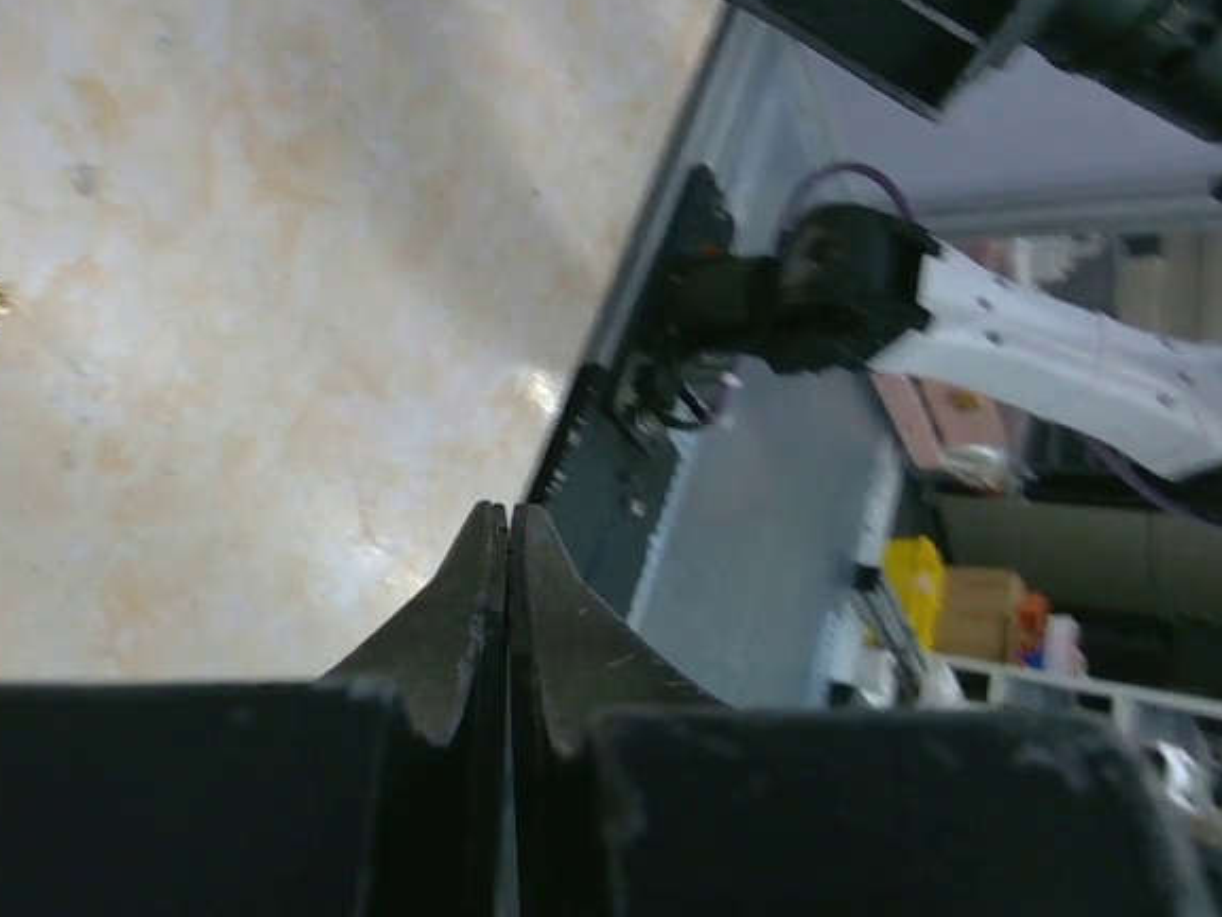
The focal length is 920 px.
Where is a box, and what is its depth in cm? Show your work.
Location: (985, 589)
Edges: (973, 656), (988, 568)
Apparent span = √((988 - 973)² + (656 - 568)²) = 89 px
Physical span ≈ 31.8 cm
Distance from the camera = focal length × physical span / apparent span = 920 × 31.8 / 89 = 328.7 cm
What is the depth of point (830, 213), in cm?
50.7
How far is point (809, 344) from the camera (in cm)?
50.0
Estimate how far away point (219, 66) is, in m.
0.33
